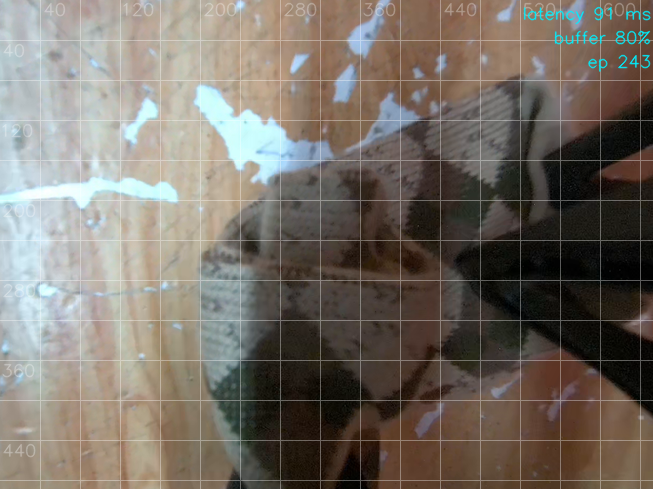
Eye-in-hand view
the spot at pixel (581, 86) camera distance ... 12.2 cm
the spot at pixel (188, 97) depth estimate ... 8.3 cm
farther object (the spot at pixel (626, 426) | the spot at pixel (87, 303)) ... the spot at pixel (626, 426)
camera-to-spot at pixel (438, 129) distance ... 10.4 cm
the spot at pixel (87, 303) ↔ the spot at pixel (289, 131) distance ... 6.6 cm
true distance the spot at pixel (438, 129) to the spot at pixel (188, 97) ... 6.8 cm
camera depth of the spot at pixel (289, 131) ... 9.3 cm
